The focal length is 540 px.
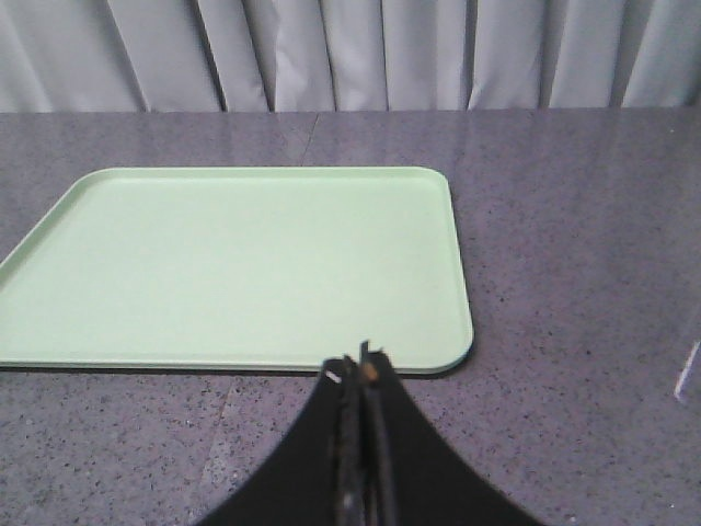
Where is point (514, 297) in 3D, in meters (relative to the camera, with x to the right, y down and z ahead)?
(0.127, 0.036, 0.410)

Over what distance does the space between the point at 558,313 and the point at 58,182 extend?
0.513 meters

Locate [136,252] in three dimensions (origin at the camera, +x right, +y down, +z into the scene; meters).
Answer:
(-0.182, 0.002, 0.468)

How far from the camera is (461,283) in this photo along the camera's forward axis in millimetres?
405

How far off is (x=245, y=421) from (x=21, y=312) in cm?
21.2

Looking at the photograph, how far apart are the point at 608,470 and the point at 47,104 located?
778 millimetres

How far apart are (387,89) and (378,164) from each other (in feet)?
0.512

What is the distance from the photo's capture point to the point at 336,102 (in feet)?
2.342

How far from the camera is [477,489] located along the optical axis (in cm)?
6.7

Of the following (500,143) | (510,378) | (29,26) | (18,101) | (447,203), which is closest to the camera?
(510,378)

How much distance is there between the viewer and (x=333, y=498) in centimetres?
6.6

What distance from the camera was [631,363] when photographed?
35.5 centimetres

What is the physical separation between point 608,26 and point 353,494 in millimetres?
686

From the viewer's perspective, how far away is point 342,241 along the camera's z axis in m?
0.468

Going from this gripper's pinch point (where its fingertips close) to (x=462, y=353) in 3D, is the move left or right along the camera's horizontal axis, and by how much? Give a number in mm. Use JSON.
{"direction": "right", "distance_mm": 72}

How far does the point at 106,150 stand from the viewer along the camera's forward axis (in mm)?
644

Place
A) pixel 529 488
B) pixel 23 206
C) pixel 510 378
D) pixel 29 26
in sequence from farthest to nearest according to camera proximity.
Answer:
1. pixel 29 26
2. pixel 23 206
3. pixel 510 378
4. pixel 529 488

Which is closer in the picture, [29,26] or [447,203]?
[447,203]

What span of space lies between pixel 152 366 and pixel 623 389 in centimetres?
30.4

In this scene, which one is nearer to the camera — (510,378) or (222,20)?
(510,378)

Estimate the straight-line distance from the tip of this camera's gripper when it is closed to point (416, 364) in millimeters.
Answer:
244

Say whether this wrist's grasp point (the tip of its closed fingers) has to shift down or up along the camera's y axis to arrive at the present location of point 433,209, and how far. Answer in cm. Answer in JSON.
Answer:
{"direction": "up", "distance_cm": 7.0}

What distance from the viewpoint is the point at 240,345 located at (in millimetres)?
377

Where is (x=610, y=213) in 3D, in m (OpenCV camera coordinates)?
(0.240, -0.034, 0.494)

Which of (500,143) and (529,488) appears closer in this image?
(529,488)

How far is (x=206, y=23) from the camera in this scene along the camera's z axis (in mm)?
659

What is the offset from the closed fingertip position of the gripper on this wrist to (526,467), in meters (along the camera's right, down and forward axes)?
(0.096, 0.088, 0.185)
